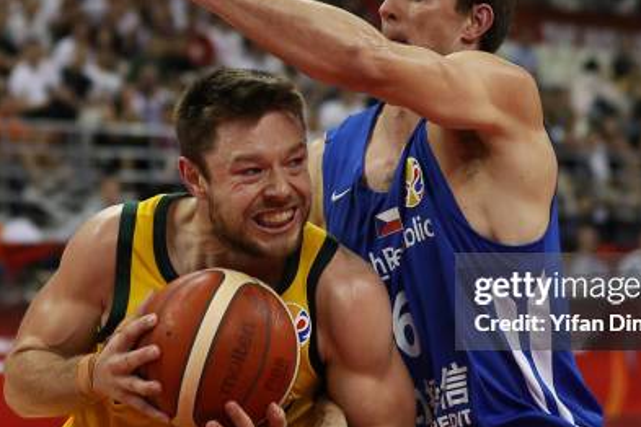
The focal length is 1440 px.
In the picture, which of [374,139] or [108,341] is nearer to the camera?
[108,341]

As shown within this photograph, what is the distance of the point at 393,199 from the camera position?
159 inches

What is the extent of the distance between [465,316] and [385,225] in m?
0.39

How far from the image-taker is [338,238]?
13.9 feet

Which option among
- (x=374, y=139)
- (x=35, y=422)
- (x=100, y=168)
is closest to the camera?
(x=374, y=139)

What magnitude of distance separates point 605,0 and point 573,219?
26.9ft

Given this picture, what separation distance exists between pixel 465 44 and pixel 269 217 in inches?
35.7

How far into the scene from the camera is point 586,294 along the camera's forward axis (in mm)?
4333

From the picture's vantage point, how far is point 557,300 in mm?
3844

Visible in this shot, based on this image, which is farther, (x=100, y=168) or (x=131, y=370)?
(x=100, y=168)

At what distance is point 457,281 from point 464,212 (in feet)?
0.60

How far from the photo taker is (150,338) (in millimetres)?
3298

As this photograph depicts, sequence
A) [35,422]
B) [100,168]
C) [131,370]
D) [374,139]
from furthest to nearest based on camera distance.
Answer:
[100,168], [35,422], [374,139], [131,370]

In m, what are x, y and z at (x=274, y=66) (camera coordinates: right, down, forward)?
(-0.43, -1.39, 13.56)

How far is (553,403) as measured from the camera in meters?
3.79

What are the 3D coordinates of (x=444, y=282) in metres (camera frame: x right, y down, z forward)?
(0.33, 0.18, 3.84)

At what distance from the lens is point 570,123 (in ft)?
48.0

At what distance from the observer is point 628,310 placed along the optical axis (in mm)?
4567

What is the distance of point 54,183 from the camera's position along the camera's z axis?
1087 cm

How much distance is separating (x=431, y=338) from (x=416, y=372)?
13cm

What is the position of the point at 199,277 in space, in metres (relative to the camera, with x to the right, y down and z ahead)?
(-0.28, 0.15, 3.39)

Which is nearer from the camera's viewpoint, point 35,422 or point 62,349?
point 62,349

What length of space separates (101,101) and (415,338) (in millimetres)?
8447
